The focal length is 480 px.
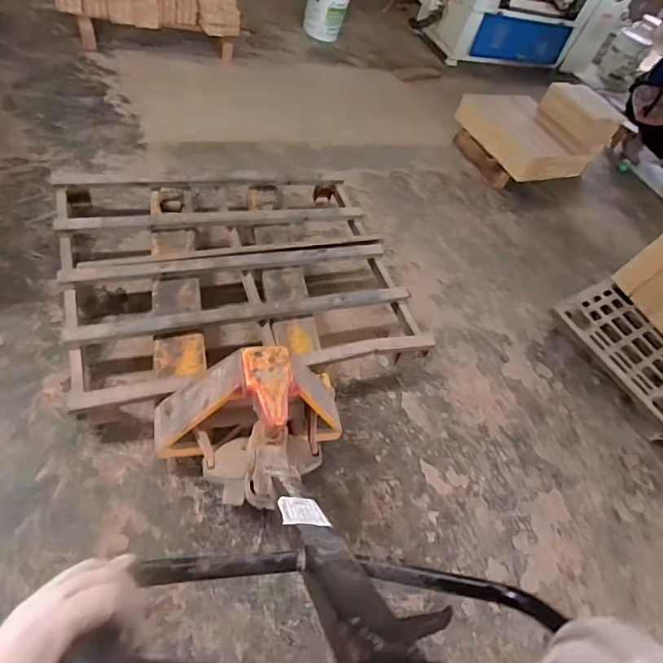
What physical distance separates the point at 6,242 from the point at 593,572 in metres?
2.198

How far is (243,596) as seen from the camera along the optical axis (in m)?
1.232

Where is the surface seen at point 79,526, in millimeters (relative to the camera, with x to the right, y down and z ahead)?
(-648, 501, 1231)

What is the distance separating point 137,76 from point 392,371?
6.630ft

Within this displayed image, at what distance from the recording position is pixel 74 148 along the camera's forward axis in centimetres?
200.7

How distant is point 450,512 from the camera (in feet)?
4.964

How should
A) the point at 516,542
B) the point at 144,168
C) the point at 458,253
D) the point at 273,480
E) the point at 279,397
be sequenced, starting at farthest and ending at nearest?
the point at 458,253, the point at 144,168, the point at 516,542, the point at 279,397, the point at 273,480

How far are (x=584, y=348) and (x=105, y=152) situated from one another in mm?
2178

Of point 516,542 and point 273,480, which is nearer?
point 273,480

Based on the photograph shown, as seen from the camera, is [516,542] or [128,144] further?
[128,144]

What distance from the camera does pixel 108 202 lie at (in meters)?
1.912

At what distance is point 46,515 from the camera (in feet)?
4.008

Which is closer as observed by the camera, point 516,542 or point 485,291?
point 516,542

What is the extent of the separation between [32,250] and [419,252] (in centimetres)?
163.0

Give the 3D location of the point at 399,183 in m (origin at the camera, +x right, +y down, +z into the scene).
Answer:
(0.365, -0.793, 2.571)

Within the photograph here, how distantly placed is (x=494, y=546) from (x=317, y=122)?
2.269 m

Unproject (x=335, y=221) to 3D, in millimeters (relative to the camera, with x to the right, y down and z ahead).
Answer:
(20, -478, 2093)

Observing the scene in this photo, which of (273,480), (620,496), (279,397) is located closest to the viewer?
(273,480)

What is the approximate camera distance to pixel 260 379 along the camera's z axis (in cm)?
111.4

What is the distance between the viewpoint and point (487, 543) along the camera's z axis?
1475mm

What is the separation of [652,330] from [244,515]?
192.5 centimetres

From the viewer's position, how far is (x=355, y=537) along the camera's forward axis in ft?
4.649

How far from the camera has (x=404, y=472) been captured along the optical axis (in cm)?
155.8
